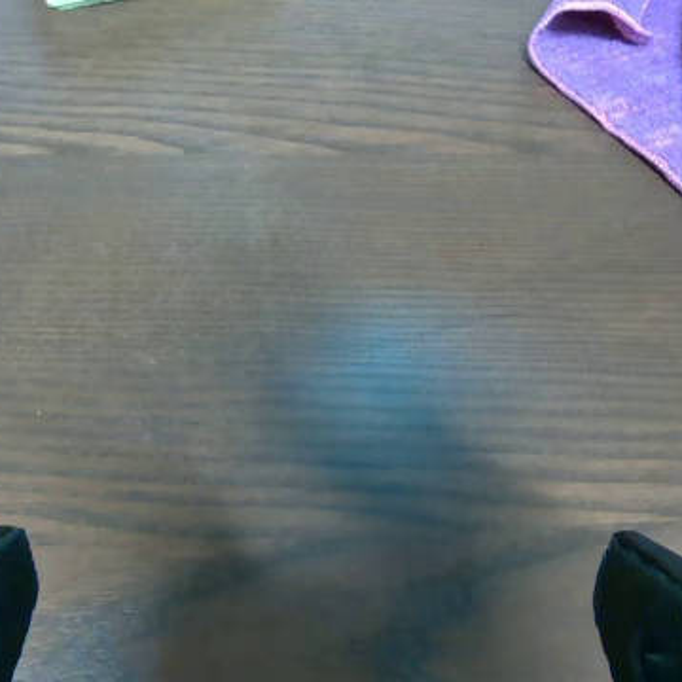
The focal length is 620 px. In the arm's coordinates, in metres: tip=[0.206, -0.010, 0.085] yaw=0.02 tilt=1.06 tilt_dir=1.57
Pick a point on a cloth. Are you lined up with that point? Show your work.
Cloth: pixel (681, 69)
Where the gripper would land if lowered vertically: (291, 651)
Error right in the picture ≈ 0.201 m
Error up in the picture ≈ 0.280 m
Picture right, in the arm's axes = (cos(yaw), sin(yaw)) = (cos(0.02), sin(0.02)) = (1.000, 0.020)
Picture up, in the arm's axes = (-sin(yaw), cos(yaw)) = (-0.020, 1.000)
Move = error right * picture right + error up * picture up = 0.201 * (1.000, 0.020) + 0.280 * (-0.020, 1.000) = (0.195, 0.284) m
Target = tip + move = (0.206, -0.010) + (0.195, 0.284) = (0.401, 0.274) m
Distance to move = sqrt(0.195^2 + 0.284^2) = 0.345 m
Lined up (within 0.02 m)? 0.345 >= 0.02, so no
